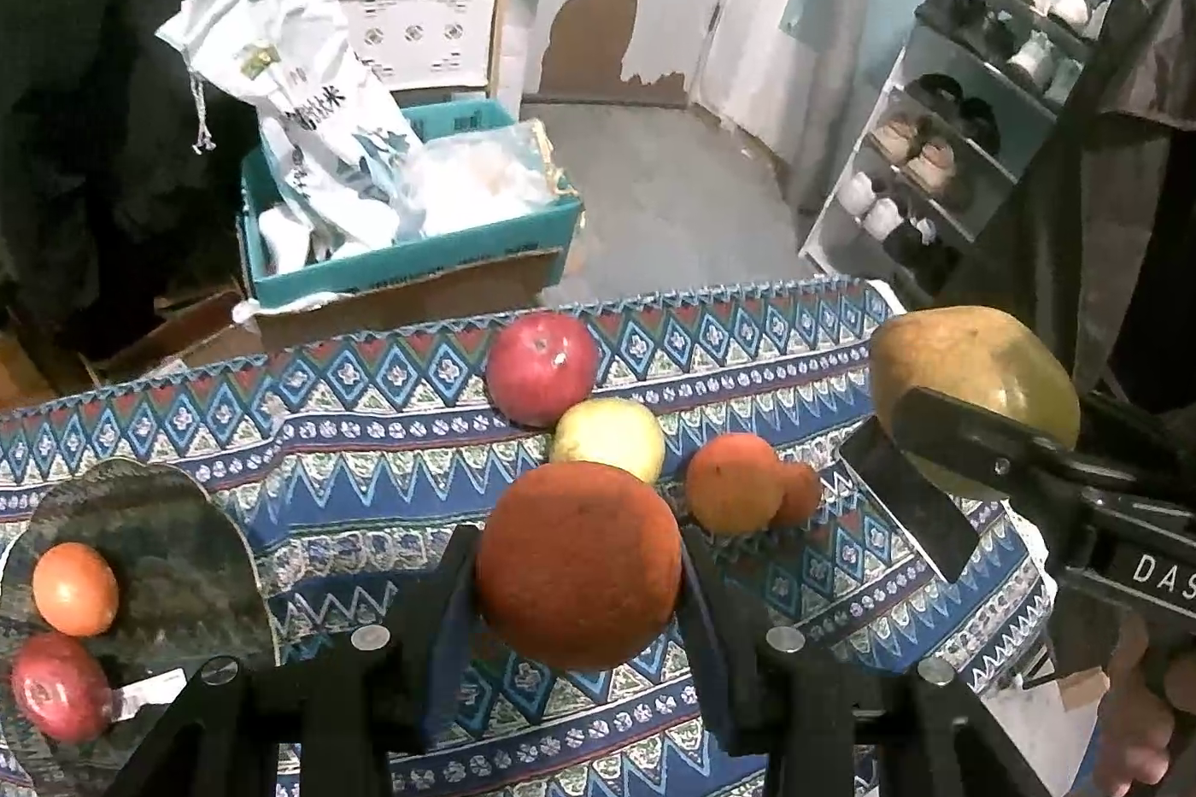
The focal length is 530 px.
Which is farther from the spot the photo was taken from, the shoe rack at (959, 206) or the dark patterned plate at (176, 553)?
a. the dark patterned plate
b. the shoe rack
b.
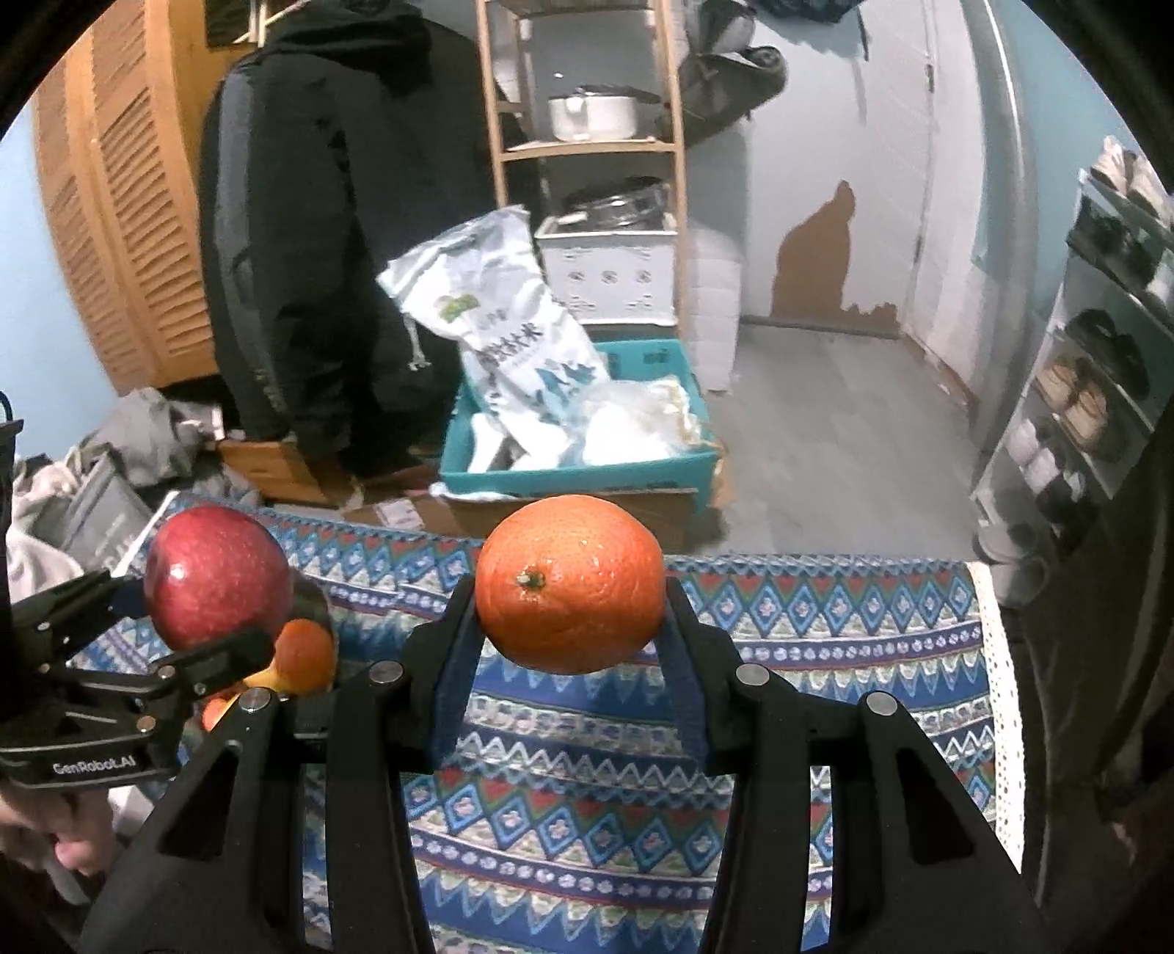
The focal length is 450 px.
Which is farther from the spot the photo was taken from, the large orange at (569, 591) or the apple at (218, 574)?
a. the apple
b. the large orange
a.
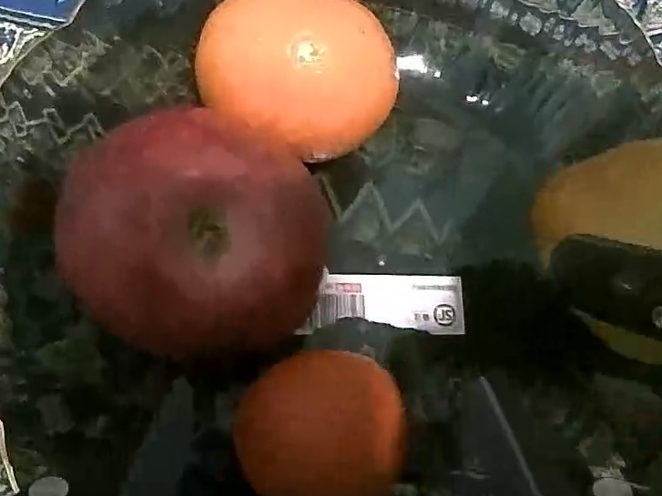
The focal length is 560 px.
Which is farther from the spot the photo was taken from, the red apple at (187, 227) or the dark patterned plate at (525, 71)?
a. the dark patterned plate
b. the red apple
a.
